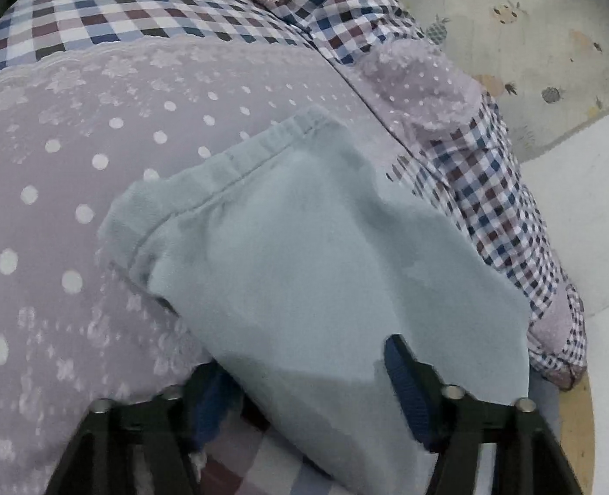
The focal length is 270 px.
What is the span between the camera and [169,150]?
0.391ft

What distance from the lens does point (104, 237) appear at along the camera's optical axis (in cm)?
8.3

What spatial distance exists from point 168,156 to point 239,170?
0.042 meters

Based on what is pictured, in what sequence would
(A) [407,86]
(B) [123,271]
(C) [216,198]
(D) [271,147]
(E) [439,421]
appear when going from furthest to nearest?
1. (A) [407,86]
2. (D) [271,147]
3. (C) [216,198]
4. (B) [123,271]
5. (E) [439,421]

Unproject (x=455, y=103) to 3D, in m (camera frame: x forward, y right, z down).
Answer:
(0.412, 0.297, -0.296)

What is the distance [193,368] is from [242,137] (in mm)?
140

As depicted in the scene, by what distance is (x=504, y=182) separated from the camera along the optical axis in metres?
0.473

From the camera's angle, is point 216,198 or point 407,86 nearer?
point 216,198

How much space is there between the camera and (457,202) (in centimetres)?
53.4

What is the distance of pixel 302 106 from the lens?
0.790 feet

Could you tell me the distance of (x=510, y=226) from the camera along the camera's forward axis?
1.662 ft

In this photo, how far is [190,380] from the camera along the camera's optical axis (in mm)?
74

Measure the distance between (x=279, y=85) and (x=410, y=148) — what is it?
323 millimetres

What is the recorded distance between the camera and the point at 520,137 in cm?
72.0

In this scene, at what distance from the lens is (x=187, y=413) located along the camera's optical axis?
0.060 metres

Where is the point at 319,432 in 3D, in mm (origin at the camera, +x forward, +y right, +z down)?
(95, 6, 80)

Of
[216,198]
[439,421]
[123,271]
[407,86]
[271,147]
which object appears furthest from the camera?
[407,86]

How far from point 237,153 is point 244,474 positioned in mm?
164

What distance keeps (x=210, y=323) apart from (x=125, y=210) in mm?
60

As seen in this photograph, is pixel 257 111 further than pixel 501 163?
No

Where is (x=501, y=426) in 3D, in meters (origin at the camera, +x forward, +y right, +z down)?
(0.049, 0.059, 0.053)

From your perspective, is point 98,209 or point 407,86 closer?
point 98,209
